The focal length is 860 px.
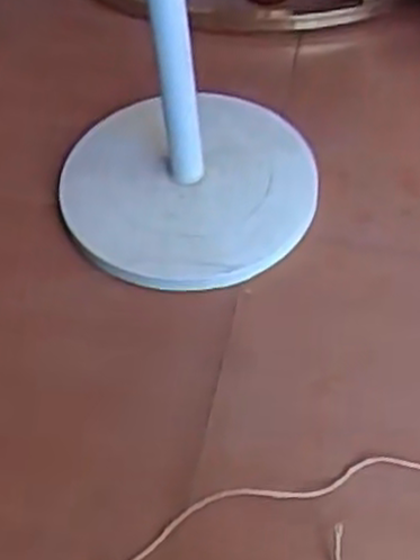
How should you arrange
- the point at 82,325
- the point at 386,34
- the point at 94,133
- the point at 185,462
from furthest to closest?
the point at 386,34 > the point at 94,133 > the point at 82,325 > the point at 185,462

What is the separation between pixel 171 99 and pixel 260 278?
0.741 feet

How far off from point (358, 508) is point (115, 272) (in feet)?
1.256

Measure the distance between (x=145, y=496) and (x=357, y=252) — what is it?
14.86 inches

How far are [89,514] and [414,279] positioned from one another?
442 mm

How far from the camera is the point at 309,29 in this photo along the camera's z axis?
1252 millimetres

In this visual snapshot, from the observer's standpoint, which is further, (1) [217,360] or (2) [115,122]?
(2) [115,122]

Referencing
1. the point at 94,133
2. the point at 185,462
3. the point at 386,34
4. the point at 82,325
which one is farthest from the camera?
the point at 386,34

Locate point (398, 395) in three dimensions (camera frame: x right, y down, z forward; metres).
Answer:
(0.195, 0.119, 0.871)

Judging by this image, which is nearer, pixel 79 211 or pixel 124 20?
pixel 79 211

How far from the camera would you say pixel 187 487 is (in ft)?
2.667

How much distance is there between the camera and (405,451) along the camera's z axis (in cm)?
82.2

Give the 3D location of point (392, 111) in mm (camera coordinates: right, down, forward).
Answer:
(232, -209, 1113)

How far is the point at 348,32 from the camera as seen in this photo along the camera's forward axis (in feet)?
4.067

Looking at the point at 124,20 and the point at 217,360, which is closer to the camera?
the point at 217,360

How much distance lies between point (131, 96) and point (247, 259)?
0.307 meters

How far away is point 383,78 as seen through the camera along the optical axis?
3.810ft

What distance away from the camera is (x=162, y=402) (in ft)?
2.880

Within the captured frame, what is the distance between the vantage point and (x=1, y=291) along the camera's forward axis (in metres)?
0.985

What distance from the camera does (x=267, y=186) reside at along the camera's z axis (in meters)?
1.023

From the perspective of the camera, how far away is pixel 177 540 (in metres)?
0.780

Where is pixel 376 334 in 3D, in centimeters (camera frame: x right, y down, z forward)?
(18.1, 6.0, 92.2)

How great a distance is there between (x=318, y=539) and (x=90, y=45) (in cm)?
75.9
